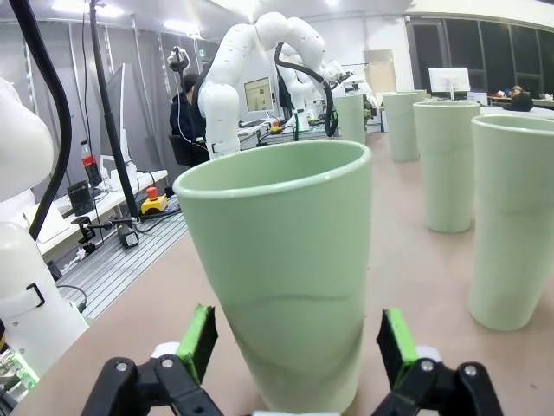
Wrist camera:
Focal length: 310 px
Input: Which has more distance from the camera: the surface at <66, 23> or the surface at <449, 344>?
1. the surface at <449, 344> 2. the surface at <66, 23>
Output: 2. the surface at <66, 23>
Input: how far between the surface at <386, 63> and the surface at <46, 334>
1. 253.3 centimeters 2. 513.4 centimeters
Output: 1. 253.3 centimeters
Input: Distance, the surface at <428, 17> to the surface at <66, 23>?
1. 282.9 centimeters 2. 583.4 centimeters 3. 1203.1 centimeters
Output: 2. 583.4 centimeters
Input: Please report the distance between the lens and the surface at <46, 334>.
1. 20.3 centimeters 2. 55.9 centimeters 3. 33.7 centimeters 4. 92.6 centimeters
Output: 3. 33.7 centimeters
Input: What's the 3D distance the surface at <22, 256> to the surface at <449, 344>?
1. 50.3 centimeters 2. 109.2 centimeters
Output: 1. 50.3 centimeters
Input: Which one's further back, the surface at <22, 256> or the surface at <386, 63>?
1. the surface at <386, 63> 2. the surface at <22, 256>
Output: 1. the surface at <386, 63>
